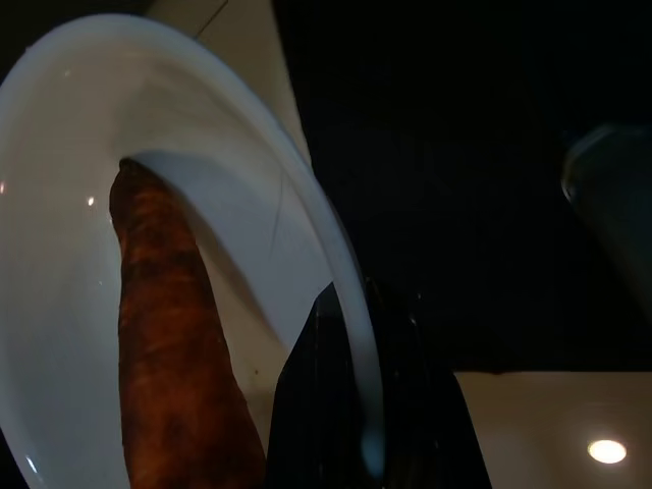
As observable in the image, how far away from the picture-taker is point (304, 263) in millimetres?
116

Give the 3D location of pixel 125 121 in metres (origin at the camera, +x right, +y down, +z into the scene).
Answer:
(-0.062, -0.037, 0.125)

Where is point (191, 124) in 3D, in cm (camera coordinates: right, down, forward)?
(-3.9, -3.4, 11.6)

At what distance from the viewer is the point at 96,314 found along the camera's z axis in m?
0.16

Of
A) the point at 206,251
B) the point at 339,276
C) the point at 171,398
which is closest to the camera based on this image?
the point at 339,276

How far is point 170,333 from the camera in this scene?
10.9cm

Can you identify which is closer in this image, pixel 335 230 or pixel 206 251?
pixel 335 230

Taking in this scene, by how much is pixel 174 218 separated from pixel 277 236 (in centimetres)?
3.7

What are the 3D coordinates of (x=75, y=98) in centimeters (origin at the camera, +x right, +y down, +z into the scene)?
(-7.2, -4.1, 11.6)

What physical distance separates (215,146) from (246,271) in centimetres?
4.0

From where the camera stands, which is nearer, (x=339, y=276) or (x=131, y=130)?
(x=339, y=276)

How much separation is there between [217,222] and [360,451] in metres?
0.09

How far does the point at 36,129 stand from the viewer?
0.12 m

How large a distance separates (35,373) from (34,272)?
0.123ft

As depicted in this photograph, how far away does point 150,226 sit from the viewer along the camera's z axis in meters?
0.13

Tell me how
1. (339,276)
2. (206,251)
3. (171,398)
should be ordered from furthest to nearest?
(206,251)
(171,398)
(339,276)

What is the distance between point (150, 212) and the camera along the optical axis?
0.13 meters

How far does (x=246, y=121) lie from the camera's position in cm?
7.4

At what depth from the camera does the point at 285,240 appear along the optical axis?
11.9cm

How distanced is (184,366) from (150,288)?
0.03 metres

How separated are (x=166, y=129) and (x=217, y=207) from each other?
2.7cm

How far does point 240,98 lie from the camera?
0.245 feet
